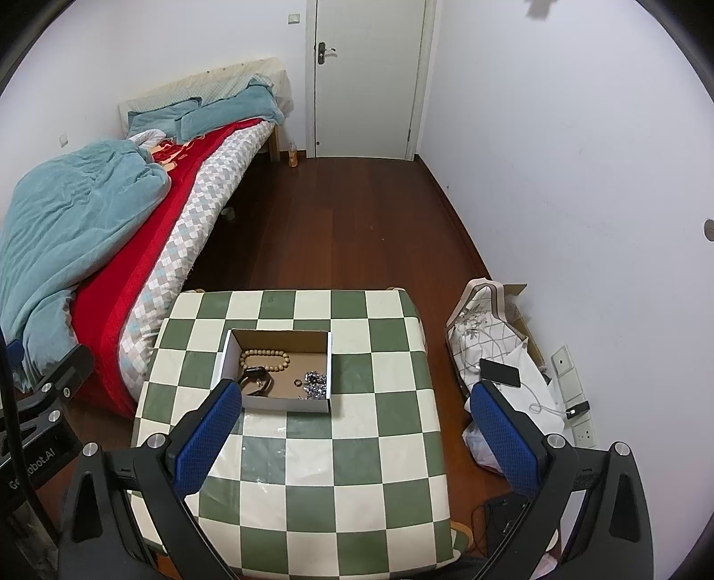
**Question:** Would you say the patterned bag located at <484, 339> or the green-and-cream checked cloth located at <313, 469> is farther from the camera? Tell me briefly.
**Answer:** The patterned bag, I'd say.

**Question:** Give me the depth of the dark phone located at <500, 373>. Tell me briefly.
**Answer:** Approximately 29.9 inches.

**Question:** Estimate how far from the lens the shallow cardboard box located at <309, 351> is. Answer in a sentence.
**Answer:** The camera is 20.0 inches from the shallow cardboard box located at <309, 351>.

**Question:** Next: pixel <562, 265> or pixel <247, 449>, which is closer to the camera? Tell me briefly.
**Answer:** Should be pixel <247, 449>.

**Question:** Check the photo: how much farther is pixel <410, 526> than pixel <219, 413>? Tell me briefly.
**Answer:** By about 9.2 inches.

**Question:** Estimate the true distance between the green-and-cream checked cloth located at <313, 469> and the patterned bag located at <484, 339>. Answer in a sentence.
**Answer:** They're about 27.3 inches apart.

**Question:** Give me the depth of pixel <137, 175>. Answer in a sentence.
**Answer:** The camera is 26.5 inches from pixel <137, 175>.

